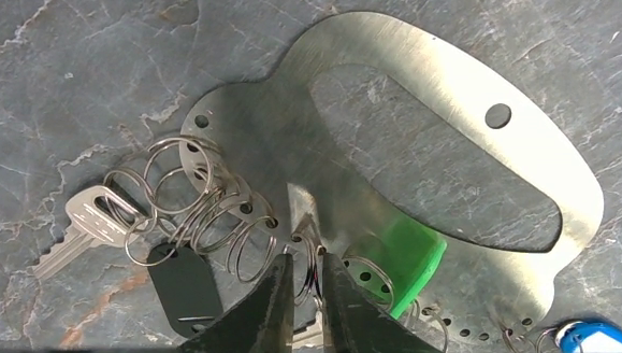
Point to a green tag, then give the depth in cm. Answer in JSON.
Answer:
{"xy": [406, 257], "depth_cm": 15.6}

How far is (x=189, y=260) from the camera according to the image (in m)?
0.17

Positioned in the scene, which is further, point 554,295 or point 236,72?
point 554,295

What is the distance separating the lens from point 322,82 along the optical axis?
13.5 centimetres

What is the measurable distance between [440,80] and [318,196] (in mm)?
52

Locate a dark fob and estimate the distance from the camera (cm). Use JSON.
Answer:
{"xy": [185, 290], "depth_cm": 17.1}

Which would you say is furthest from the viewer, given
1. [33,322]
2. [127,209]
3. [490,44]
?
[33,322]

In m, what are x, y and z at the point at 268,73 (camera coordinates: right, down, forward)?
(-0.012, -0.029, 0.135)

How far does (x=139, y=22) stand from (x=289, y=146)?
5.4cm

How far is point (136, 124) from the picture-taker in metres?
0.14

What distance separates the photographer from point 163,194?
0.15m

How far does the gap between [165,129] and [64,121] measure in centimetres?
3.1

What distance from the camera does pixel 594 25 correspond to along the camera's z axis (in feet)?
0.42

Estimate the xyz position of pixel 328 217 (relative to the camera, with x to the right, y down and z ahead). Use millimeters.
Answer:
(6, 14, 157)

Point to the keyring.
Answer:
[541,163]

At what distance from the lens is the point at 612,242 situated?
16.2 cm

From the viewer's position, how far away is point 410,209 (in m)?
0.16

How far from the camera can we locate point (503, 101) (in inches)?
5.42

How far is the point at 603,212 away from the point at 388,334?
11.4 centimetres

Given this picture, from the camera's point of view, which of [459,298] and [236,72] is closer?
[236,72]
